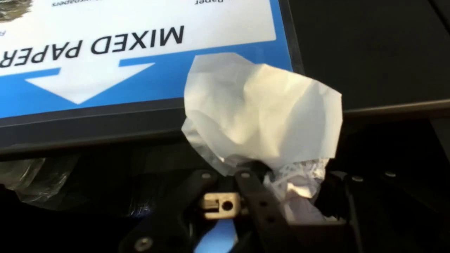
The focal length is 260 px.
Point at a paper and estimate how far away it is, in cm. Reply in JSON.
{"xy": [264, 111], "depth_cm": 13.8}
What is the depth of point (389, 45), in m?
0.162
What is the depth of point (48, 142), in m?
0.163
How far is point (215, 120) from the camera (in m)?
0.142
